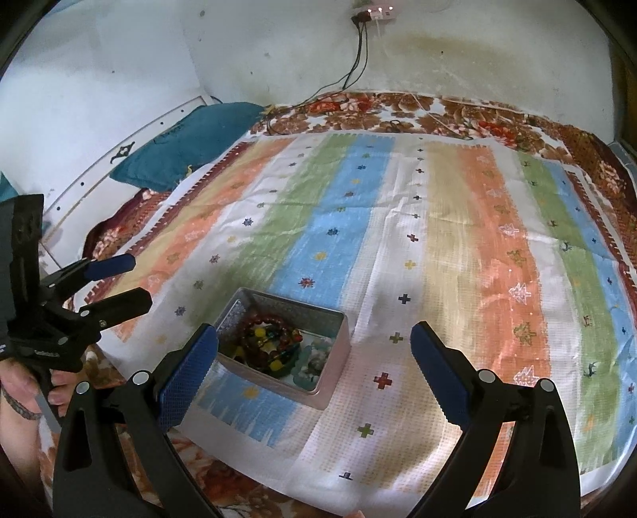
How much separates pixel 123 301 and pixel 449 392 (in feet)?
0.58

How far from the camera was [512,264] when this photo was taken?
30.3 centimetres

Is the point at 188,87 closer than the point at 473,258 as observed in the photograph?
No

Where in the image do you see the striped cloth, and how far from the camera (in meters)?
(438, 239), 0.366 meters

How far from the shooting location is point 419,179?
489mm

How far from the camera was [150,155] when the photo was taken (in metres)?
0.74

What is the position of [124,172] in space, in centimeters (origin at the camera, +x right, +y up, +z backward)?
(-81.5, 37.1, -74.0)

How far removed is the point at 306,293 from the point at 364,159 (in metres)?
0.41

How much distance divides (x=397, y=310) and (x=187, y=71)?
151.6cm

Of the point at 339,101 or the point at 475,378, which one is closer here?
the point at 475,378

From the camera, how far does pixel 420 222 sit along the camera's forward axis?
398mm

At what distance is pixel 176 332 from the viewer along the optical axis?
0.33 m

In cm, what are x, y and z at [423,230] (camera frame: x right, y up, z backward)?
(17.7, 5.1, -38.5)

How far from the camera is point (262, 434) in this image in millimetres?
213

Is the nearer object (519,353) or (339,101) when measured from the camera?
(519,353)

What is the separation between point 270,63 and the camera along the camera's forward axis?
862 millimetres

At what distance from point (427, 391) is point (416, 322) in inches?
3.60

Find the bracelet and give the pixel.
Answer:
(267, 339)

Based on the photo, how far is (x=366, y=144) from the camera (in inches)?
25.54
